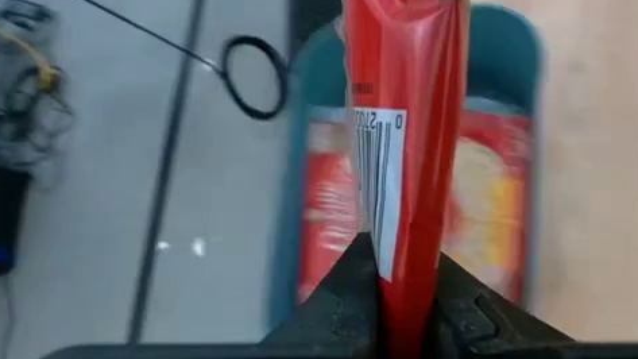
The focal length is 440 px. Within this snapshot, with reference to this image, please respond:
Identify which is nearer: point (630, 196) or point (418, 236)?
point (418, 236)

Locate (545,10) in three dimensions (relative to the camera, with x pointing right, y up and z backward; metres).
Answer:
(0.214, 0.160, -0.393)

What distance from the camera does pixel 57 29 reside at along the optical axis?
192.3 centimetres

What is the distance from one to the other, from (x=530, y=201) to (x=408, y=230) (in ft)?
0.882

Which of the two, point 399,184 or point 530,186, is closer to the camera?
point 399,184

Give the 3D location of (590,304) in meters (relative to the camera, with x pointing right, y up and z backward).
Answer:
(0.217, -0.100, -0.330)

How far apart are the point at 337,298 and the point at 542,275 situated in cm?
34.1

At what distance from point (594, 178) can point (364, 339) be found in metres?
0.366

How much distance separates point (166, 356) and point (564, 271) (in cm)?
38.0

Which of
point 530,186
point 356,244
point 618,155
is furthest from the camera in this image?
point 618,155

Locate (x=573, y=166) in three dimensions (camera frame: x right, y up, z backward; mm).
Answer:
(218, 11, -355)

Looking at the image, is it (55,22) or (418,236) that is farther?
(55,22)

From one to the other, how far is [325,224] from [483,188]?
0.405ft

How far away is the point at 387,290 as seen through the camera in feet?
0.250

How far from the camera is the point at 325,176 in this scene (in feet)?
1.163

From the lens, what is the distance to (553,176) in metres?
0.361

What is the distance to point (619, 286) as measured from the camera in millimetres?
323

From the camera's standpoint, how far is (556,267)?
1.137 ft

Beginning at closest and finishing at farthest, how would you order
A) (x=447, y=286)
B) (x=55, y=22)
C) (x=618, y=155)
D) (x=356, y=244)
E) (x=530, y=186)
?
1. (x=447, y=286)
2. (x=356, y=244)
3. (x=530, y=186)
4. (x=618, y=155)
5. (x=55, y=22)

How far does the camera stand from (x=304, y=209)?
35.7 centimetres

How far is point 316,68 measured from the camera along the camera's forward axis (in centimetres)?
37.3

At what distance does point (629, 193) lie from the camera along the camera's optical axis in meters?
0.332

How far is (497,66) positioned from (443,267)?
301 millimetres
